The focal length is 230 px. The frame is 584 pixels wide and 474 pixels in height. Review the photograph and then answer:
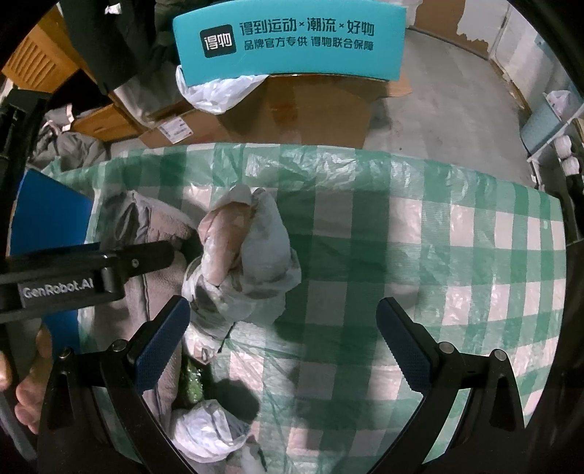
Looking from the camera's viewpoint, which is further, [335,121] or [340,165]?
[335,121]

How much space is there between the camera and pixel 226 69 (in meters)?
0.27

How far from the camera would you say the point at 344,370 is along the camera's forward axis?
0.15 metres

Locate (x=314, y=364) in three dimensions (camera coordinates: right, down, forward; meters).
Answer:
(0.026, 0.103, 0.157)

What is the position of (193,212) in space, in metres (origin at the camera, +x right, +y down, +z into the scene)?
(-0.078, -0.020, 0.186)

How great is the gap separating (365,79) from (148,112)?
0.63 metres

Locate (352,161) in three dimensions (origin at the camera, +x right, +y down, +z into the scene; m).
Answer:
(0.054, -0.058, 0.163)

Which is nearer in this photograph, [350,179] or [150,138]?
[350,179]

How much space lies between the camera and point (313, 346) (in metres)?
0.16

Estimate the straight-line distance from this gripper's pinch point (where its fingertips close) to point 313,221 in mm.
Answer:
68

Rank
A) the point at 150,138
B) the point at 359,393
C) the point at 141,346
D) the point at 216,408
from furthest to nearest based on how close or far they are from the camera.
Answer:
1. the point at 150,138
2. the point at 359,393
3. the point at 216,408
4. the point at 141,346

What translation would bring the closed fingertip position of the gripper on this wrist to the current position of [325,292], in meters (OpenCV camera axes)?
(0.031, 0.007, 0.038)

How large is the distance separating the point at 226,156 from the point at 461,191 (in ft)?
0.68

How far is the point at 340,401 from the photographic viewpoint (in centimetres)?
14.6

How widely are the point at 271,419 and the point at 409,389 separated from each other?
0.406ft

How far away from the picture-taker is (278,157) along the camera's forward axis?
17.2 centimetres

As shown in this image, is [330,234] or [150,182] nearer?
[330,234]

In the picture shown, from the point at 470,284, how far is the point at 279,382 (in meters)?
0.19

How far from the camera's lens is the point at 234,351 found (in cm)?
16.6

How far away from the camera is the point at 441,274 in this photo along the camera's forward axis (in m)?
0.15

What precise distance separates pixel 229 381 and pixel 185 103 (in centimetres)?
71.3

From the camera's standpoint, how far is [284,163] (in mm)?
172

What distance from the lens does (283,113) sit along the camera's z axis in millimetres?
389

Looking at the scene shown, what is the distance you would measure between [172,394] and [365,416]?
160mm

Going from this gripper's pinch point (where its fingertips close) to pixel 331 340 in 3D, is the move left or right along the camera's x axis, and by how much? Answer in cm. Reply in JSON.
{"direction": "right", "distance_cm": 3.7}

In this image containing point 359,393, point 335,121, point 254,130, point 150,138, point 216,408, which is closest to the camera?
point 216,408

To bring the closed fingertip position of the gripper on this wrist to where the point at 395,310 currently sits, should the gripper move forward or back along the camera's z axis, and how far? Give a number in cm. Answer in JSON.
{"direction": "back", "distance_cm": 4.3}
